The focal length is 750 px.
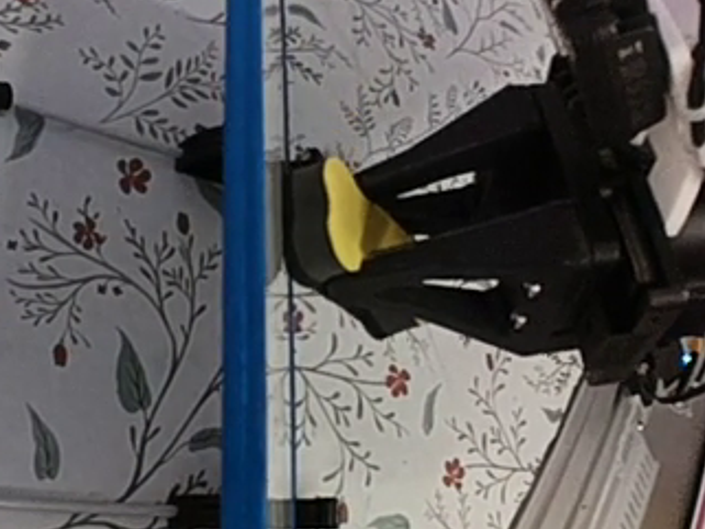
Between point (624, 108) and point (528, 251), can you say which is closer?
point (624, 108)

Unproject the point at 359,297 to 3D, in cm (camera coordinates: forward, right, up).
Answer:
(23.6, 0.2, -1.0)

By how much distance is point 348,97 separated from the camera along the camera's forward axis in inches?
16.47

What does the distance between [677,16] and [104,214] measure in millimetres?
625

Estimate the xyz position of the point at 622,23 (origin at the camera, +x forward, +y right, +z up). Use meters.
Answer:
(0.161, 0.064, 0.055)

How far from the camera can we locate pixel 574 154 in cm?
22.6

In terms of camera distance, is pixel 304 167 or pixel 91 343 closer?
pixel 304 167

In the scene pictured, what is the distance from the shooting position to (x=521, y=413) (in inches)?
17.78

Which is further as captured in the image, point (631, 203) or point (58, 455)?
point (58, 455)

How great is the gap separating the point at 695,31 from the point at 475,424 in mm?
495

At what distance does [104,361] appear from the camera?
265mm

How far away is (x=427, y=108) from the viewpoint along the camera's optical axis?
47.5 cm

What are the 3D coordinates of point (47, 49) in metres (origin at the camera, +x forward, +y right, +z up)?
(0.284, -0.125, 0.090)

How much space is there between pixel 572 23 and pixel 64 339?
0.199 m

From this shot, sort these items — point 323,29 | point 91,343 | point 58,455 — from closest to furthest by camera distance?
point 58,455, point 91,343, point 323,29

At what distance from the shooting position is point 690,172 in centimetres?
19.2

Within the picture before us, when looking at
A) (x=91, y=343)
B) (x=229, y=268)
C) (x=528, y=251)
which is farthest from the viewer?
(x=91, y=343)

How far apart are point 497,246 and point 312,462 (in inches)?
5.97

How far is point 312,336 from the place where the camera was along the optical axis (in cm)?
34.3

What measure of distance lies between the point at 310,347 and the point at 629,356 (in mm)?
154

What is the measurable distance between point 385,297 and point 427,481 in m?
0.170

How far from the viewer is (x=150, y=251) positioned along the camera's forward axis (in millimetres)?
294

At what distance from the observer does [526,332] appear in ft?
0.802
